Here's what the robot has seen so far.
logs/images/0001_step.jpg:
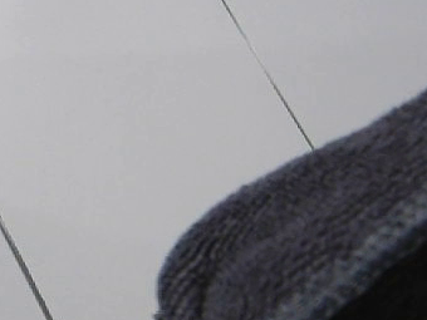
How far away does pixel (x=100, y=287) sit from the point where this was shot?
Measured from the camera, pixel (x=100, y=287) is 70.6 cm away.
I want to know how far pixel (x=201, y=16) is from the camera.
As far as I can tell, pixel (x=201, y=16) is 83.4 cm from the camera.
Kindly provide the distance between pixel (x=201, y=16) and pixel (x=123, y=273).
The distance from pixel (x=201, y=16) to pixel (x=123, y=273) is 35.6 cm.
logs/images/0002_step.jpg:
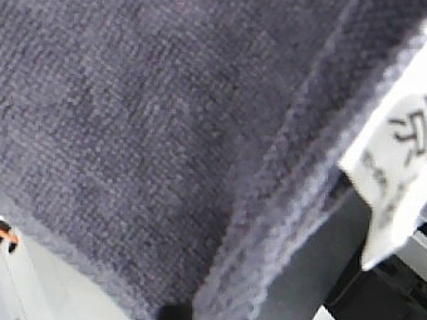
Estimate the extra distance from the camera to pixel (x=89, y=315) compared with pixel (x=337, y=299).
The front-to-back separation from pixel (x=337, y=299) back to pixel (x=89, y=315) is 40.7 cm.
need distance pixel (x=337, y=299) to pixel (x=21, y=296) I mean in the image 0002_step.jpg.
Straight-line distance, pixel (x=337, y=299) to pixel (x=21, y=296): 63.6 cm.
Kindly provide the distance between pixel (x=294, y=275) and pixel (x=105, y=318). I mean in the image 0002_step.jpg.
The distance of pixel (x=294, y=275) from pixel (x=105, y=318) is about 47.0 cm.
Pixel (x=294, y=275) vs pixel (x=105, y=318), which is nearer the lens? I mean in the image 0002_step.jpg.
Of pixel (x=105, y=318) and pixel (x=294, y=275), the one nearer the lens is pixel (x=294, y=275).
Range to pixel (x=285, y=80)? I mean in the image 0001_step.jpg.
The distance between the lens and pixel (x=285, y=80) is 81.3 cm.
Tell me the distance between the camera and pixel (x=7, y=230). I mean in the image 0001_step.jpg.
Looking through the camera, pixel (x=7, y=230) is about 72.3 cm away.
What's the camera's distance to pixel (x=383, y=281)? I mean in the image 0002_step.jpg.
Pixel (x=383, y=281) appears at a camera distance of 33.4 cm.
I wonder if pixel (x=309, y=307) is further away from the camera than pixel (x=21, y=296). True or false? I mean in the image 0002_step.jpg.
False
